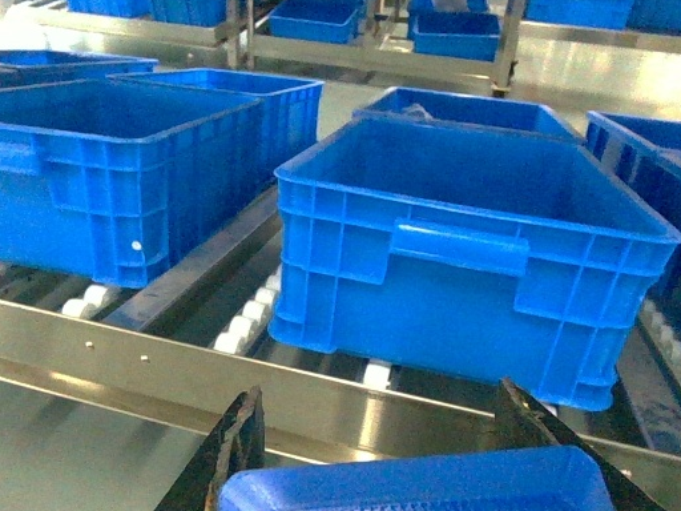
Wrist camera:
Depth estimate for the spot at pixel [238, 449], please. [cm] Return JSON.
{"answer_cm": 7.1}

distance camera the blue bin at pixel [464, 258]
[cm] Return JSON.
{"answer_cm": 42.0}

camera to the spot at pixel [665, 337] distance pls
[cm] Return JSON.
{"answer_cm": 61.0}

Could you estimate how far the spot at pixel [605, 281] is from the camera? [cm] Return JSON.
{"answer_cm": 41.6}

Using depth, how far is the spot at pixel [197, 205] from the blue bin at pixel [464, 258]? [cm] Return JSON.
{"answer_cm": 38.6}

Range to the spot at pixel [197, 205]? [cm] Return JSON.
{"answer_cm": 68.1}

